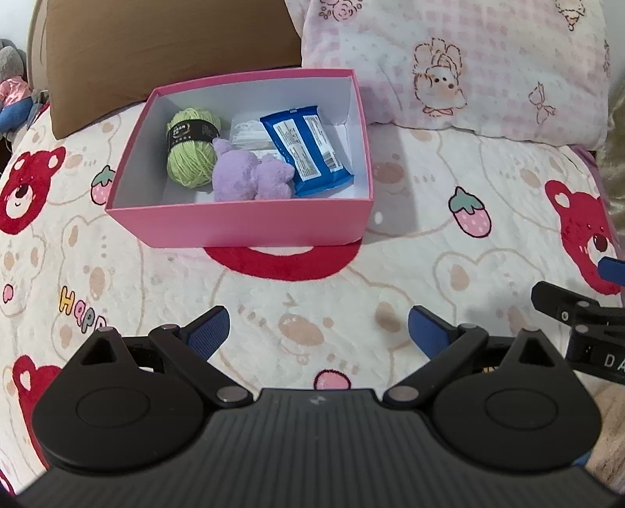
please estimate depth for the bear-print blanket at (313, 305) 32.6 centimeters
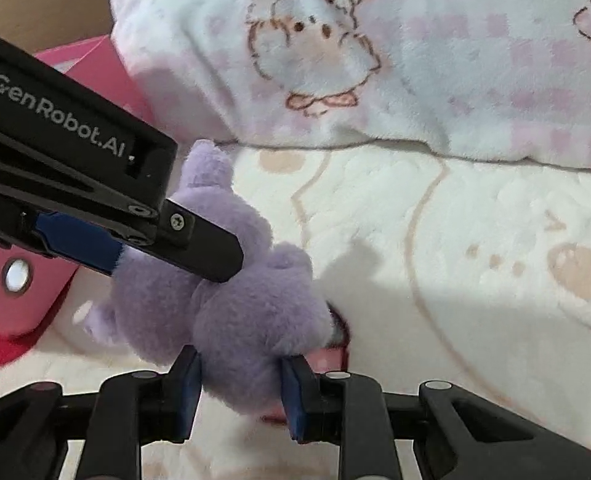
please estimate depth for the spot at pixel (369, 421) 7.9 centimeters
